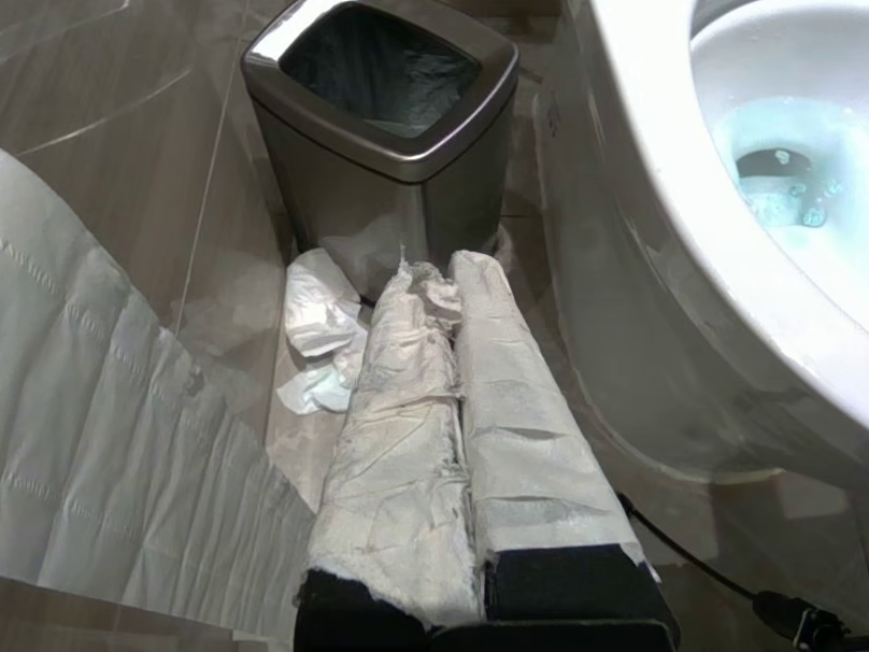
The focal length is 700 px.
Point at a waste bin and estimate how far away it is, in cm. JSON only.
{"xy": [380, 74], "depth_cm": 73.4}
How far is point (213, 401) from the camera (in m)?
0.342
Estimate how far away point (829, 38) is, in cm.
56.3
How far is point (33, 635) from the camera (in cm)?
36.2
